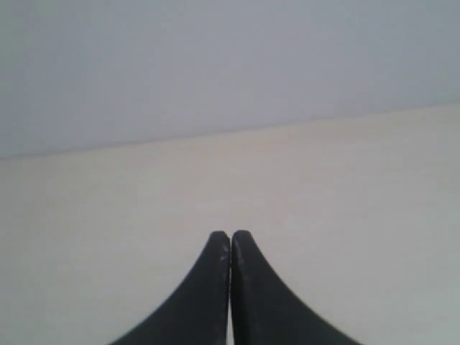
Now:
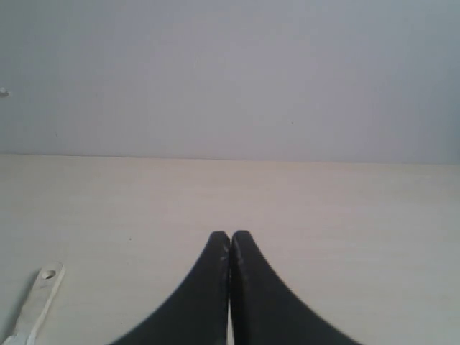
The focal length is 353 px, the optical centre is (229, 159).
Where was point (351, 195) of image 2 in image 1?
[452, 179]
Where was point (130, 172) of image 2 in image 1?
[137, 178]
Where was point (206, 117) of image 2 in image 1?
[222, 82]
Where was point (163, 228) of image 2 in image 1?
hidden
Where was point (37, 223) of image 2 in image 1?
[36, 305]
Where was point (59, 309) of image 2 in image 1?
out of view
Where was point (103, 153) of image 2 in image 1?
[96, 143]
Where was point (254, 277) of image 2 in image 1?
on the gripper
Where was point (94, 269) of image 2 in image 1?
out of view
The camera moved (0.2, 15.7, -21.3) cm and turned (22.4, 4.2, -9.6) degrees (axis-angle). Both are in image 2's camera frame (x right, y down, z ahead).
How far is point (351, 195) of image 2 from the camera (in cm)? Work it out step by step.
Match in image 1: (452, 179)
Lens distortion: small
With the camera's turn undone = (452, 179) rotated by (-22.4, -4.2, 9.6) degrees = (424, 364)
Parallax in y = 364 - 195 = 169 px
Pixels from centre = 364 - 159 = 205 px
Depth = (focal length * move down - pixels from centre * move ahead) / parallax = (353 * 15.7 - 205 * (-21.3)) / 169 = (5542.1 - (-4366.5)) / 169 = 9908.6 / 169 = 58.6 cm
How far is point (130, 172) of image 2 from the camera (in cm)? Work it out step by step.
Match in image 1: (137, 178)
Lens distortion: small
With the camera's turn undone = (137, 178) rotated by (-22.4, -4.2, 9.6) degrees = (83, 308)
Parallax in y = 308 - 172 = 136 px
Pixels from centre = 308 - 159 = 149 px
Depth = (focal length * move down - pixels from centre * move ahead) / parallax = (353 * 15.7 - 149 * (-21.3)) / 136 = (5542.1 - (-3173.7)) / 136 = 8715.8 / 136 = 64.1 cm
